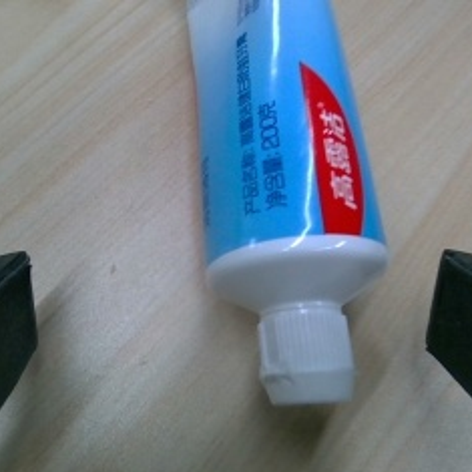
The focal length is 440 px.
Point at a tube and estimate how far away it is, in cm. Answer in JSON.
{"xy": [296, 248], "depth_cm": 7.9}
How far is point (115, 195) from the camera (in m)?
0.120
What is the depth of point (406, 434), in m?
0.102
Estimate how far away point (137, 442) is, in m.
0.097
